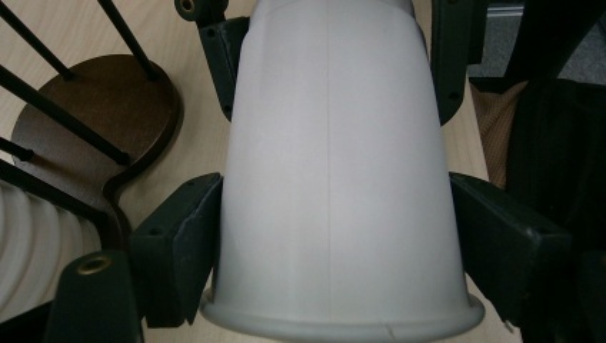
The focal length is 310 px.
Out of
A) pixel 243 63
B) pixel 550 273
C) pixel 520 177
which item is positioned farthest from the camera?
pixel 520 177

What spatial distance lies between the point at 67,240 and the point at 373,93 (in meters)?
0.152

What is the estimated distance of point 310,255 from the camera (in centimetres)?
6.3

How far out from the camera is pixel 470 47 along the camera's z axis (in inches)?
3.68

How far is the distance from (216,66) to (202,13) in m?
0.017

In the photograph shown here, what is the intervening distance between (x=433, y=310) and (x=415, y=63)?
0.059 metres

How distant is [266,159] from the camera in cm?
7.2

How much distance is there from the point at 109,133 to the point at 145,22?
121mm

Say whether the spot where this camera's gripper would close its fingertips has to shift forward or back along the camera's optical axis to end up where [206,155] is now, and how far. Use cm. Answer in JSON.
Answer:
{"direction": "forward", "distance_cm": 8.4}

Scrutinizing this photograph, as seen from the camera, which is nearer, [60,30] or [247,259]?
[247,259]

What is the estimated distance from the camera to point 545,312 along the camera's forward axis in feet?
0.209

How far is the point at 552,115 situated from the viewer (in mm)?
224

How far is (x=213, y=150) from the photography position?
19.8 cm

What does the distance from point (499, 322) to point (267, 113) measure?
5.62 inches

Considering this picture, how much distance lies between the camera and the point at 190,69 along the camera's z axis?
232mm

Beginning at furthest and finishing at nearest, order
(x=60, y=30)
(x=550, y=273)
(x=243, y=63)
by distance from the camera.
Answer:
(x=60, y=30), (x=243, y=63), (x=550, y=273)

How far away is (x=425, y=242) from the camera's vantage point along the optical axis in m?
0.066

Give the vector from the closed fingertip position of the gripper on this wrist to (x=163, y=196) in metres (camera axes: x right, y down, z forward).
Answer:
(-0.094, 0.007, 0.073)

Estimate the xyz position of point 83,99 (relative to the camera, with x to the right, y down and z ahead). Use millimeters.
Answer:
(-151, -50, 212)

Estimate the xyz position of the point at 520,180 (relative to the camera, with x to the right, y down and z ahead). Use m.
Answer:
(0.156, 0.006, 0.220)

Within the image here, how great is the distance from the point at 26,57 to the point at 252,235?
30.4cm

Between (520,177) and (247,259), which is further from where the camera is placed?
(520,177)

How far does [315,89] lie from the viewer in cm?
7.2

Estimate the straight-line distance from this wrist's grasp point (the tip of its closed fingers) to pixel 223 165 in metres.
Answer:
0.100

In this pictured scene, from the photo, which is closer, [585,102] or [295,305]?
[295,305]

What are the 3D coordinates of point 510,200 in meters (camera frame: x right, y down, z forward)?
(0.049, 0.007, 0.073)

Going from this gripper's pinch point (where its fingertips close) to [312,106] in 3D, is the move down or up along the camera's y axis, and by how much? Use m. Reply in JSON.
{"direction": "up", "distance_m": 0.022}
